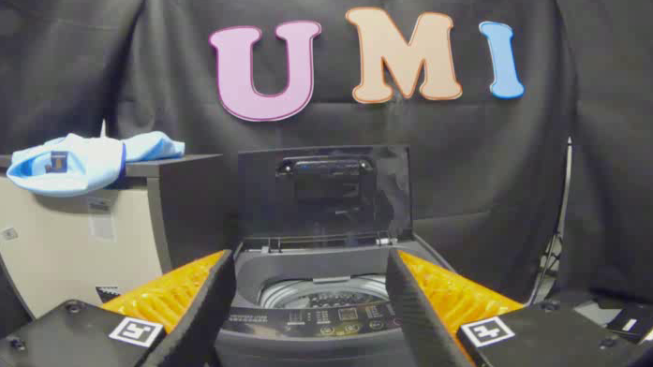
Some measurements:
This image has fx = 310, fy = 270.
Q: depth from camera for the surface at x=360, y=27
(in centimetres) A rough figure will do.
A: Roughly 73 cm from the viewpoint.
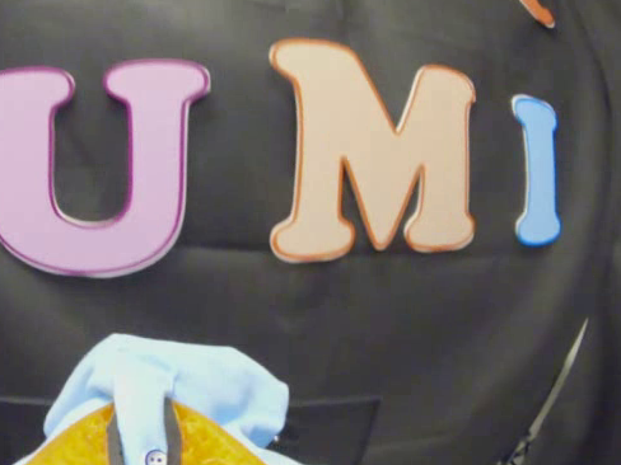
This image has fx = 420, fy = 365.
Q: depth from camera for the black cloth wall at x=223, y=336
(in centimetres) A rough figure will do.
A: Roughly 52 cm from the viewpoint.
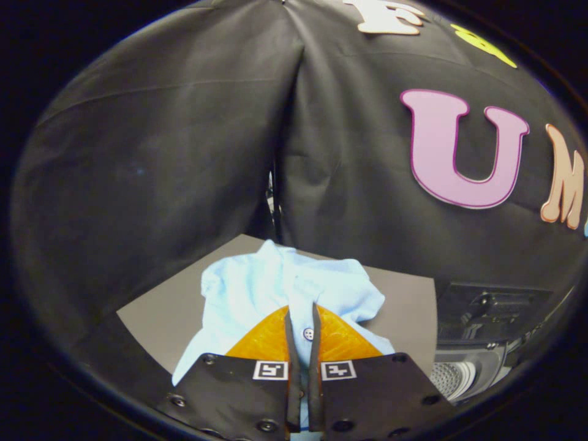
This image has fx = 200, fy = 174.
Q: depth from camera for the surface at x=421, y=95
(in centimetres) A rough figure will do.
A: Roughly 28 cm from the viewpoint.
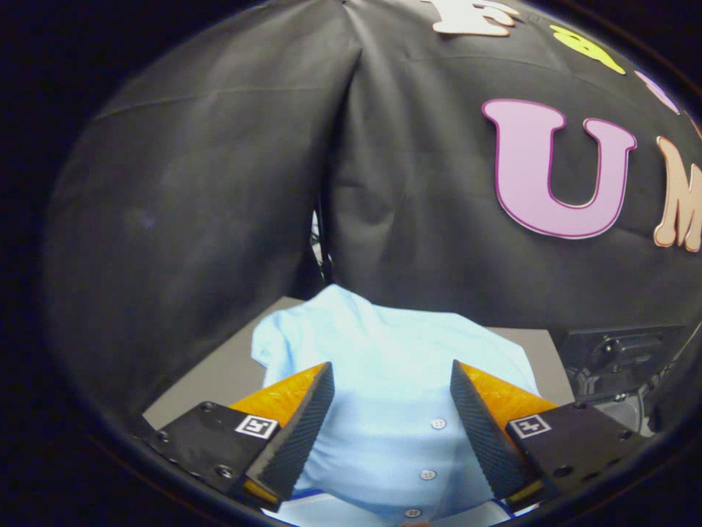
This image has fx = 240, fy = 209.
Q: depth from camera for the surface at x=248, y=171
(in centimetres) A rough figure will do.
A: Roughly 29 cm from the viewpoint.
